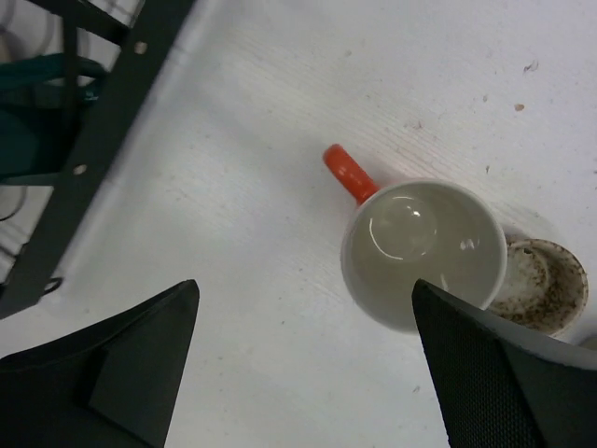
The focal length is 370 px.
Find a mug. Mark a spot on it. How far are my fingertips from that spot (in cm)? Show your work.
Where the fingertips would meet: pixel (302, 273), depth ≈ 14.9 cm
Mug: pixel (427, 229), depth ≈ 27.8 cm
Ahead = object depth − fingertip depth = 27.8 − 14.9 = 12.9 cm
Right of the fingertips ≈ 9.4 cm
Down from the fingertips ≈ -1.8 cm
Distance = √(ahead² + right² + down²) = √(12.9² + 9.4² + (-1.8)²) = 16.1 cm
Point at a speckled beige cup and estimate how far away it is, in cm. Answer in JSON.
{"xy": [542, 296], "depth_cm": 26.8}
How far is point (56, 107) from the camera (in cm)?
23.5
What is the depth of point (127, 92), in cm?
24.9
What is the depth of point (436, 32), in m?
0.255
